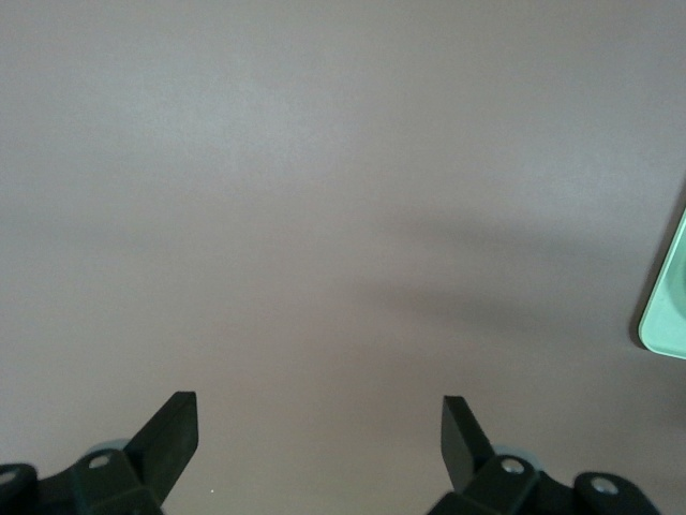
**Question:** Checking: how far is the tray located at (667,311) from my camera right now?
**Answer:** approximately 0.538 m

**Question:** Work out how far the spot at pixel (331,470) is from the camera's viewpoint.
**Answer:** approximately 0.611 m

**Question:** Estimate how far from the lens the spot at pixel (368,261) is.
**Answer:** approximately 0.545 m

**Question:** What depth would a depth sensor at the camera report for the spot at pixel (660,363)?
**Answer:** approximately 0.561 m

